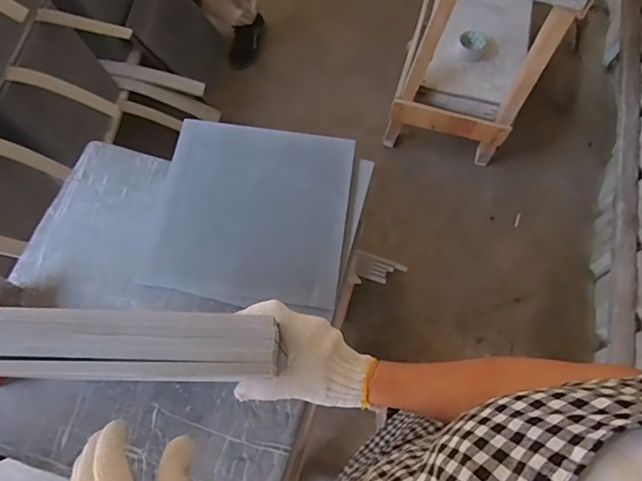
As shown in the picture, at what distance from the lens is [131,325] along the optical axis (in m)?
0.412

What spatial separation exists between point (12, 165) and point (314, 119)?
1.013 meters

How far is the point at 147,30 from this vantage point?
1.603 meters

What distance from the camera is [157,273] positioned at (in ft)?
2.435

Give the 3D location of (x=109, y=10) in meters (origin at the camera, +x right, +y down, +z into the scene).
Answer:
(-0.675, -0.732, 1.498)

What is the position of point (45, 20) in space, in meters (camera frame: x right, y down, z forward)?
(-0.670, -0.536, 1.144)

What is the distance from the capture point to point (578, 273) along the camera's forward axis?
140.6cm

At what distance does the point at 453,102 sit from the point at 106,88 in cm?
101.1

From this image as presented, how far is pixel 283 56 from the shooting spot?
1764 millimetres

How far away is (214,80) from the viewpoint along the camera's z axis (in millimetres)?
1763

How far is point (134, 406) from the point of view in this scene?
2.204 feet

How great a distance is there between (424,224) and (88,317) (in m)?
1.176

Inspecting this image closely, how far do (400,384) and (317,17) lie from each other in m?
1.927

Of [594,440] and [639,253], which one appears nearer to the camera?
[594,440]

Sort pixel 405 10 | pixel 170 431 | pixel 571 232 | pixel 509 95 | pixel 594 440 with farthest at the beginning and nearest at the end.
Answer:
pixel 405 10, pixel 571 232, pixel 509 95, pixel 170 431, pixel 594 440

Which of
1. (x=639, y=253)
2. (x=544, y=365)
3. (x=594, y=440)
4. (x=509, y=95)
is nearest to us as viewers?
(x=594, y=440)

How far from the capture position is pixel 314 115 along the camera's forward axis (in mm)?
1747

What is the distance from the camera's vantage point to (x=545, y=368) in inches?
15.61

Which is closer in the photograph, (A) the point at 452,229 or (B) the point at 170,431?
(B) the point at 170,431

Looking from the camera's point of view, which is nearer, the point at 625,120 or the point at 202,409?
the point at 202,409

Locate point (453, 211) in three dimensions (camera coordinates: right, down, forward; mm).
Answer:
(416, -90, 1480)

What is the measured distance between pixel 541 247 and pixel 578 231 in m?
0.127

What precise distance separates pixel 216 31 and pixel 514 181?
117.4cm
